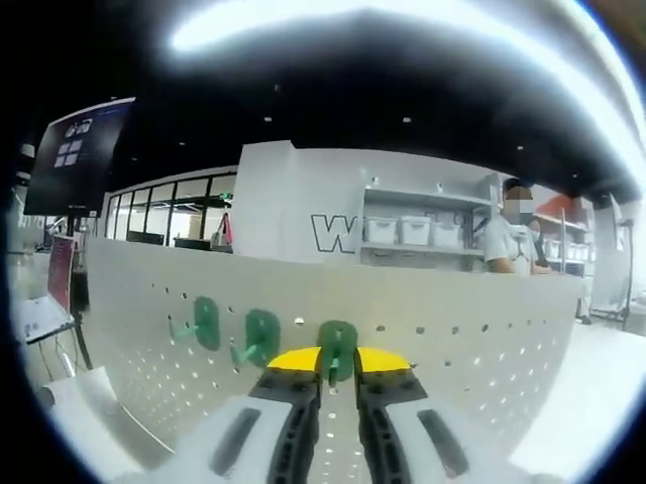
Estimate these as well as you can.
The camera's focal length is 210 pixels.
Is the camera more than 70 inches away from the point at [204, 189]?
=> yep
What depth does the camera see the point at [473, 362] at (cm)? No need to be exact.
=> roughly 11 centimetres
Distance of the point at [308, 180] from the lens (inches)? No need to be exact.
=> roughly 106 inches
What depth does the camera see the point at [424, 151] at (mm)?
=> roughly 2558 millimetres
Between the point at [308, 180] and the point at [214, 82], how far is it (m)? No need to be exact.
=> roughly 1.77 metres
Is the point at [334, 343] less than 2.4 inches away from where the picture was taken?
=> nope
